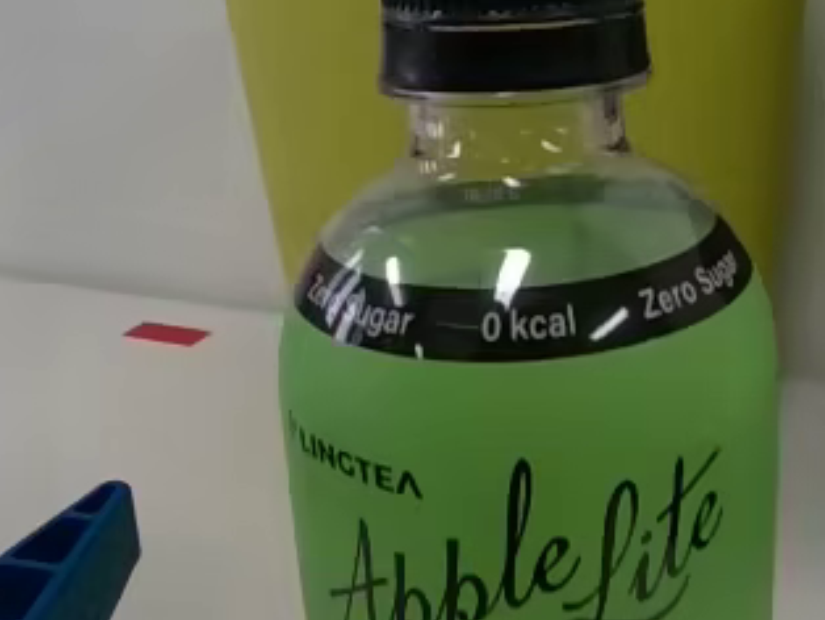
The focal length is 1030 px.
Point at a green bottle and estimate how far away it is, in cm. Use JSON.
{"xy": [532, 429], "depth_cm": 10.2}
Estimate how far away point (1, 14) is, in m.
0.552
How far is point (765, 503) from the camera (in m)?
0.122
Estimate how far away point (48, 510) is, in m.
0.374
